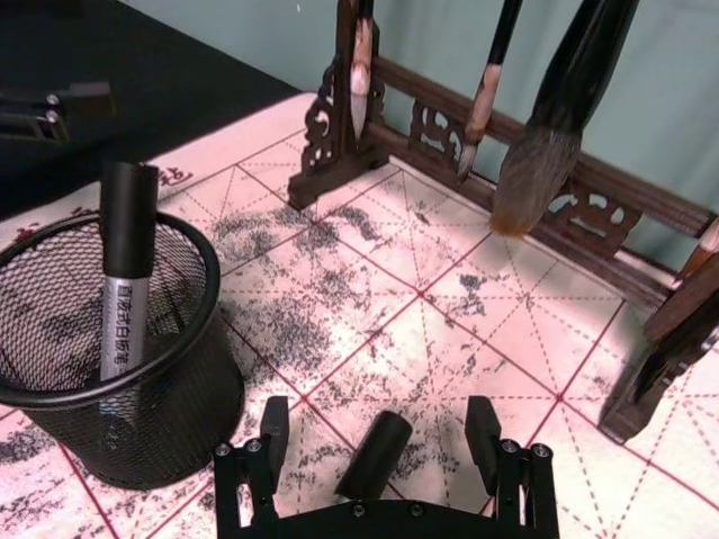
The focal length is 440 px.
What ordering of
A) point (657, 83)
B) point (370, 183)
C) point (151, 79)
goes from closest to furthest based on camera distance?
point (657, 83), point (370, 183), point (151, 79)

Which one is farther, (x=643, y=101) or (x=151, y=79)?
(x=151, y=79)

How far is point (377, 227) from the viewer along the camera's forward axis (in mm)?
328

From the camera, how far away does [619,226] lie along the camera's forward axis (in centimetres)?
22.1

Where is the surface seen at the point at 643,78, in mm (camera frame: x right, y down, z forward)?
(178, -121, 277)

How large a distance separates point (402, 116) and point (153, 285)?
0.912 feet

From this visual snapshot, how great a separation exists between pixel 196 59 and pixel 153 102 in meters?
0.104

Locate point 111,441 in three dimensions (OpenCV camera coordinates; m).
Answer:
(-0.091, 0.063, 0.161)

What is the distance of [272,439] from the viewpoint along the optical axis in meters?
0.142

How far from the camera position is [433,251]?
1.032ft

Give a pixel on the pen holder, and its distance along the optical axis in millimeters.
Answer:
(159, 418), 163 millimeters

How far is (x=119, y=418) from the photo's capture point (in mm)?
151

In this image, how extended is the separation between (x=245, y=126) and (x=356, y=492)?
13.03 inches

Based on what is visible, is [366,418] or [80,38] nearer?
[366,418]

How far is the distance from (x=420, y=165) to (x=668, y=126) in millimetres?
160

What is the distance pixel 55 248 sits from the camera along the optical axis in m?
0.184

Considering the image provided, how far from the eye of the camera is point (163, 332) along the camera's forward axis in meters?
0.243

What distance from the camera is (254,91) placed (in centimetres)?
45.4
